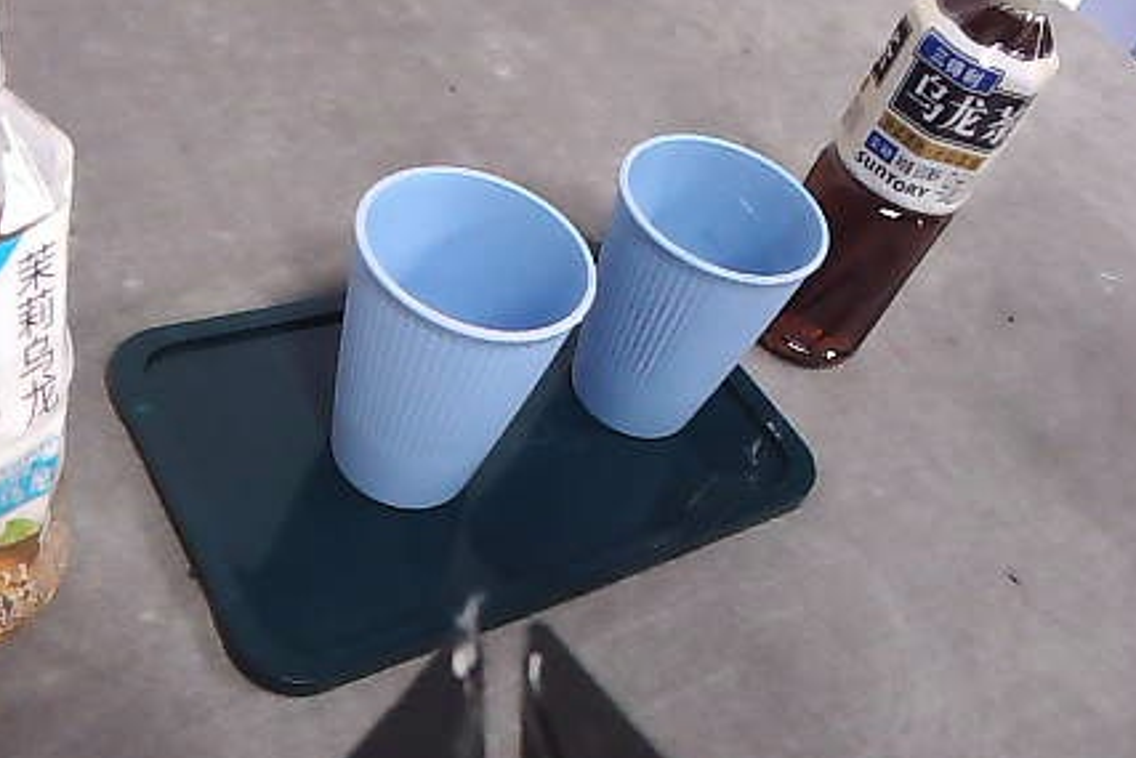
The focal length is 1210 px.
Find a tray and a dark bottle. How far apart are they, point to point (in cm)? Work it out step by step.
Tray: at (328, 583), depth ≈ 42.6 cm
Dark bottle: at (937, 107), depth ≈ 46.4 cm
Difference across the image ≈ 28.8 cm
Depth difference = 46.4 − 42.6 = 3.8 cm
Distance = √(difference across the image² + depth difference²) = √(28.8² + 3.8²) = 29.0 cm
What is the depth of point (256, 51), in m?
0.634
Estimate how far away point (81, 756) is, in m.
0.366
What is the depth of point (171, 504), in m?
0.425
